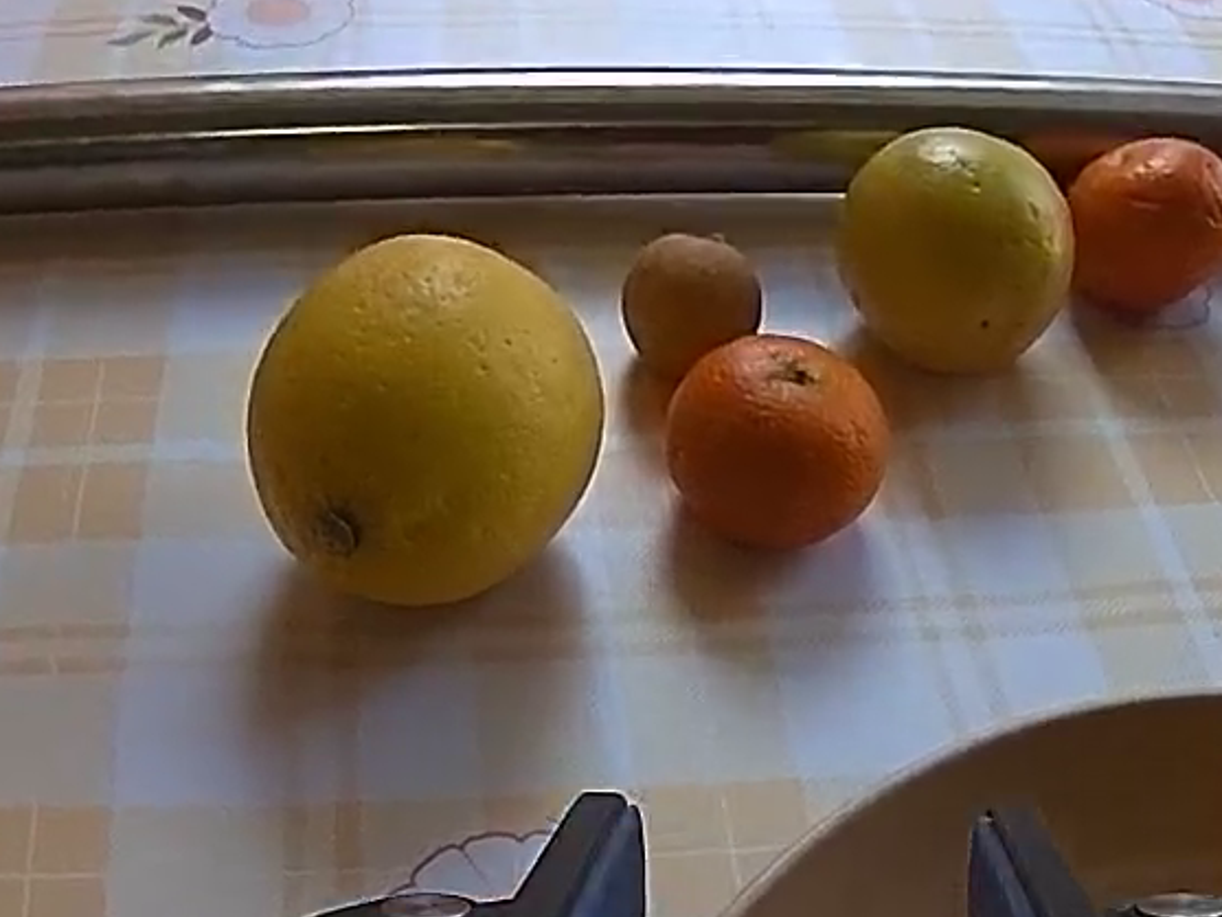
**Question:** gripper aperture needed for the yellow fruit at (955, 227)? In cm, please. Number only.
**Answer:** 4.4

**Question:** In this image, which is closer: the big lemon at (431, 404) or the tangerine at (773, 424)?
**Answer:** big lemon

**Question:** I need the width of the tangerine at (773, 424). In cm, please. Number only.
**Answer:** 3.8

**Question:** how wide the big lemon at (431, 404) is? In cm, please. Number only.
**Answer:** 5.7

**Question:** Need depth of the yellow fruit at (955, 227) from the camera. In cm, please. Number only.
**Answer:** 30.4

